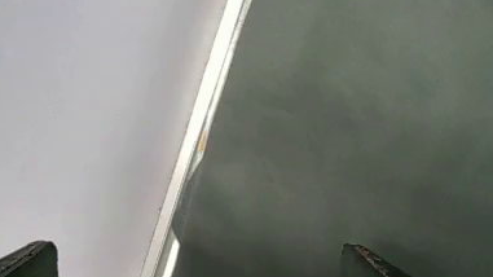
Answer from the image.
In the approach direction, what's the distance between the fingertips and the grey cloth @ <428, 108>?
5.8 cm
Relative to the hand, does the grey cloth @ <428, 108> fall on the left or right?
Right
